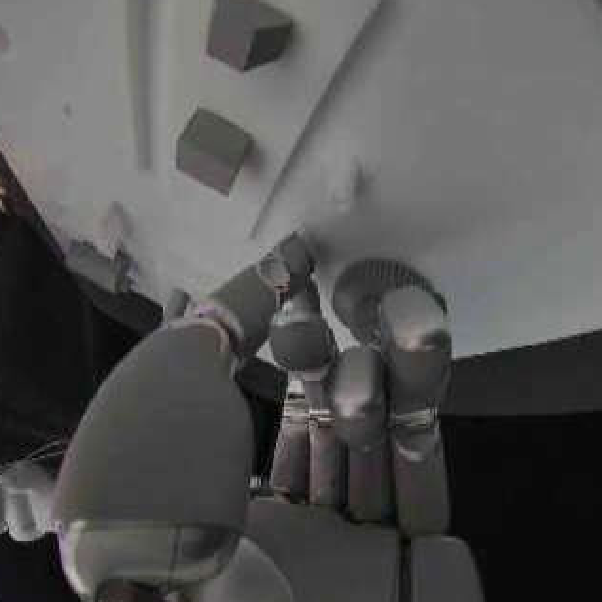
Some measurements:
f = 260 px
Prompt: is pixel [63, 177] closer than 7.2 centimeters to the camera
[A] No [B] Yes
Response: A

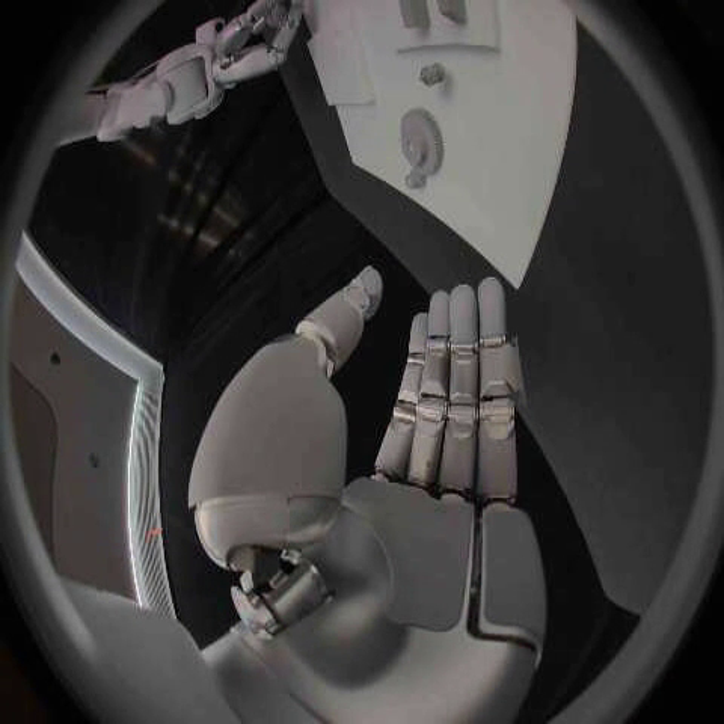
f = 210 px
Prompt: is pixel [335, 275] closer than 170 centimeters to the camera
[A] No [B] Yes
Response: B

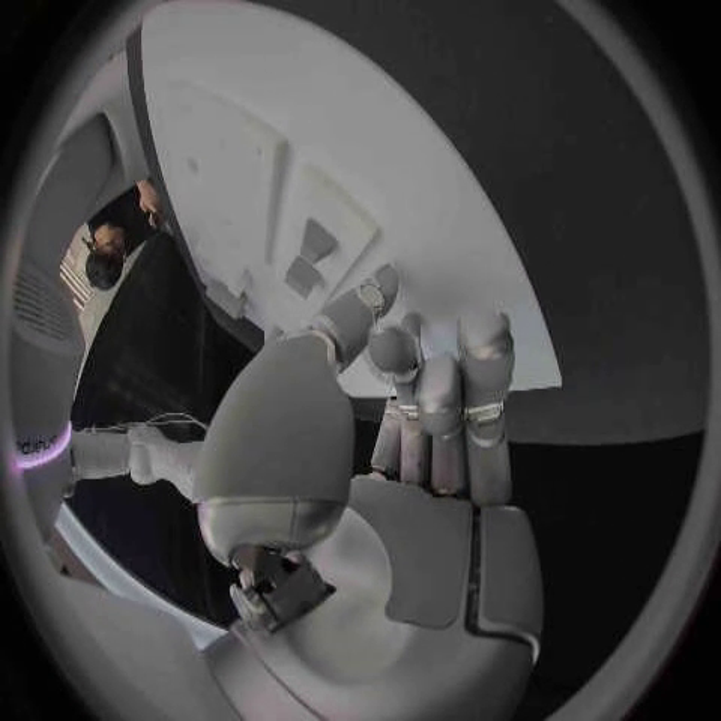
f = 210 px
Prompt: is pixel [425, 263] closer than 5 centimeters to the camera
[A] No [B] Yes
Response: A

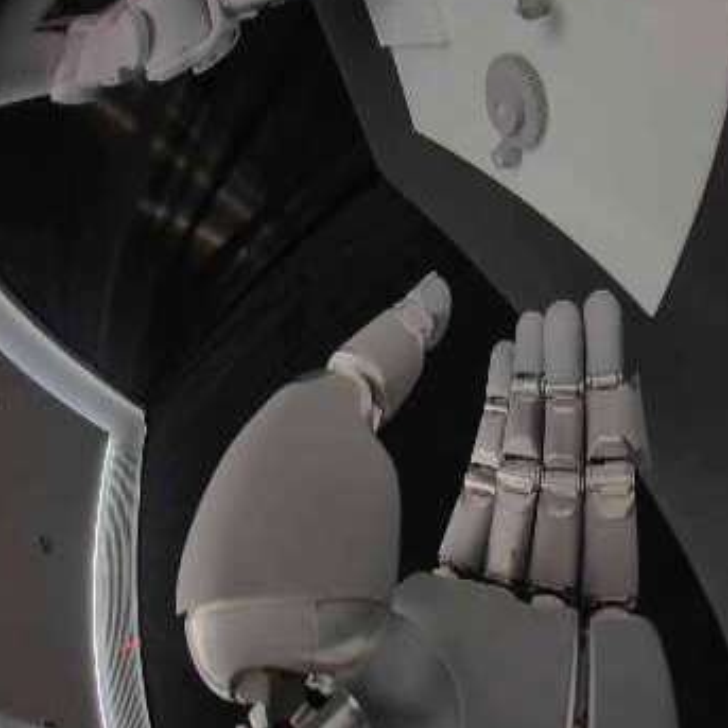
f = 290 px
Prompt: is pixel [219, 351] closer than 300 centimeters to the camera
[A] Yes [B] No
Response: A

